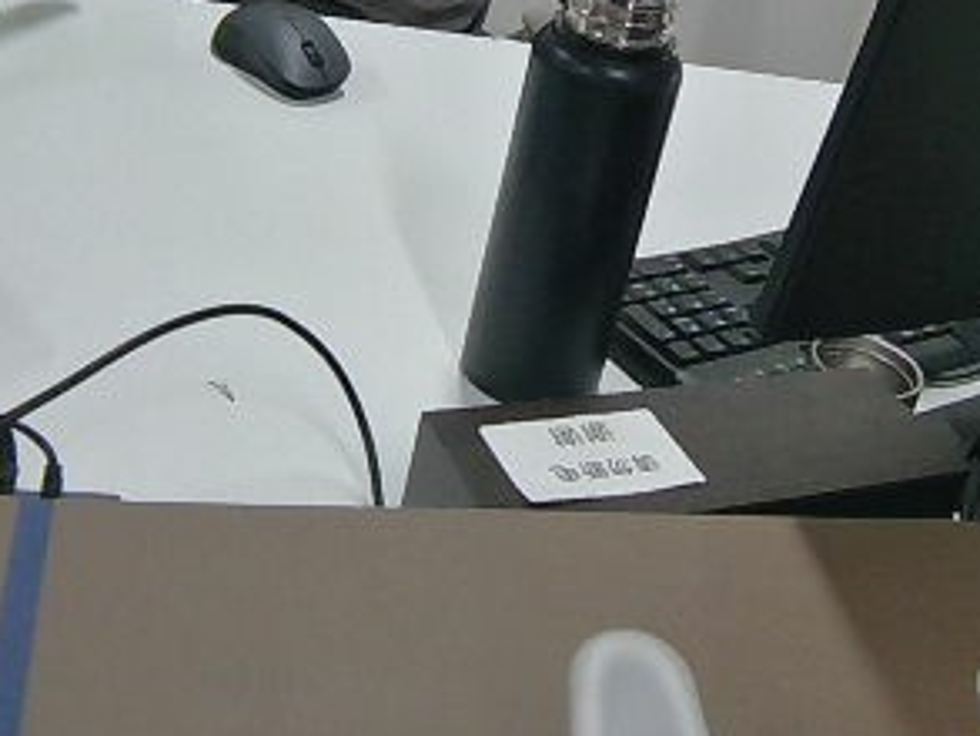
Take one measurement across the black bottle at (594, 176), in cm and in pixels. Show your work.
Physical size ~ 6.6 cm
Edges: (510, 156), (649, 189)
Size in the image = sqrt((649 - 510)**2 + (189 - 156)**2) = 143 px
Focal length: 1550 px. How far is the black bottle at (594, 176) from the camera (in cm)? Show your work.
Depth = focal length * physical size / size in the image = 1550 * 6.6 / 143 = 71.5 cm
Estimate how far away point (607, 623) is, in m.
0.470
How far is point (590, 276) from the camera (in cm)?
71.6
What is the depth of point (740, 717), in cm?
44.7
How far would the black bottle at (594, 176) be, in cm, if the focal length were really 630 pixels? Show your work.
Depth = focal length * physical size / size in the image = 630 * 6.6 / 143 = 29.1 cm
